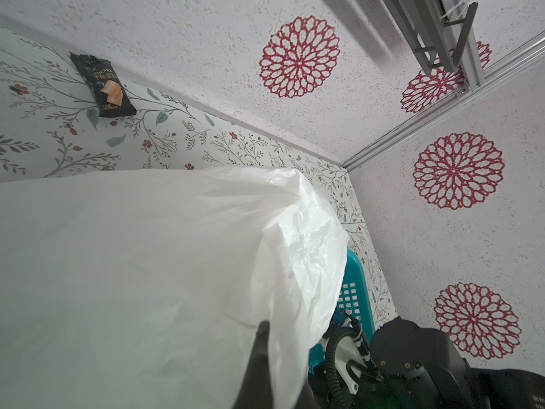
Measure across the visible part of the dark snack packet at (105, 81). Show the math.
Actual size ≈ 3.9 cm
Edge pixels: (91, 89), (117, 76)
Size in pixels = sqrt((117 - 91)^2 + (89 - 76)^2) = 29 px
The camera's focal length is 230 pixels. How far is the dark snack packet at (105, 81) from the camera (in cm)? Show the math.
Distance from the camera = focal length * actual size / size in pixels = 230 * 3.9 / 29 = 30.9 cm
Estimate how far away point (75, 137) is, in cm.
29.6
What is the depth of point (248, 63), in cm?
46.4
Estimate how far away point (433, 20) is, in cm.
31.9
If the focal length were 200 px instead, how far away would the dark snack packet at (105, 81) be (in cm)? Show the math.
Distance from the camera = focal length * actual size / size in pixels = 200 * 3.9 / 29 = 26.9 cm
